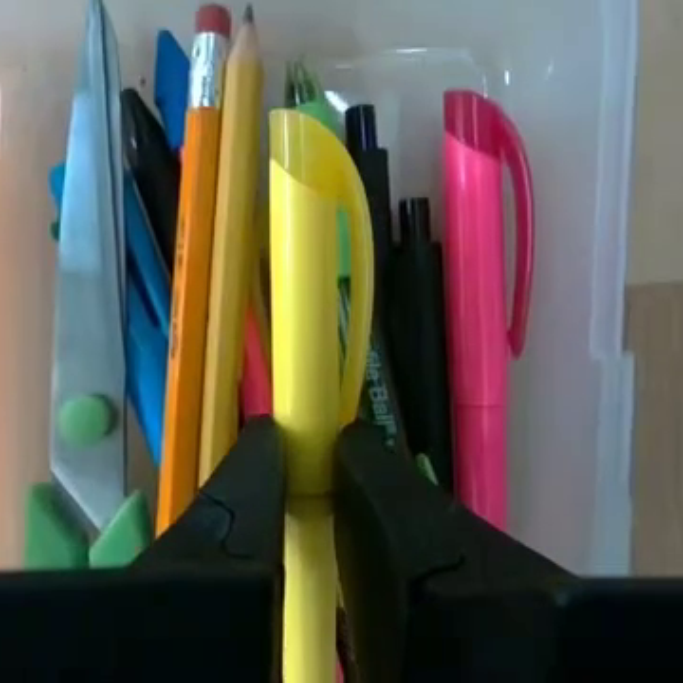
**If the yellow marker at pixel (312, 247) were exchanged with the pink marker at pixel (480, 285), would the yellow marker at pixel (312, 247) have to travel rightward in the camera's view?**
Yes.

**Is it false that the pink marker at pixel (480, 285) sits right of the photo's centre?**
No.

